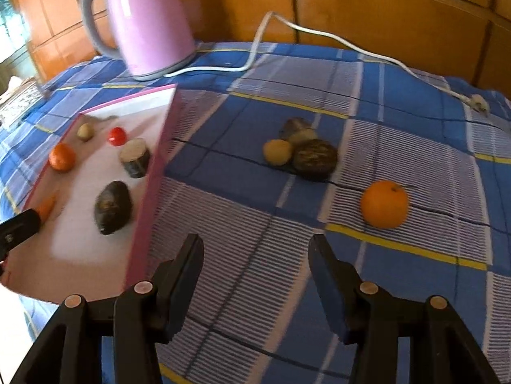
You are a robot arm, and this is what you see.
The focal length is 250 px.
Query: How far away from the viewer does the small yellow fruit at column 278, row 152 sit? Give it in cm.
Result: approx. 23.2 cm
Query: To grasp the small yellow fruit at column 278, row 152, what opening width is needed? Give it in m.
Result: approx. 0.027 m
